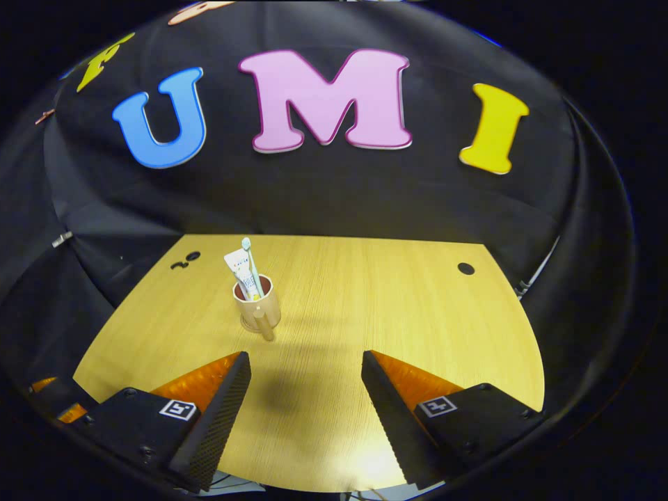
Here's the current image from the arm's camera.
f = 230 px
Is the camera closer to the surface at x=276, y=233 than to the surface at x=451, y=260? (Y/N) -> N
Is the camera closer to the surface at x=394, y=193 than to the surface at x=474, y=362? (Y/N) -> N
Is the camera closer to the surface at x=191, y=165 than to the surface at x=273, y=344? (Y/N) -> N
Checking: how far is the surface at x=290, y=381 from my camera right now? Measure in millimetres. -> Around 318 mm.
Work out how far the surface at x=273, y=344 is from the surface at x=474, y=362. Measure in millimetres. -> Roughly 408 mm in a straight line.
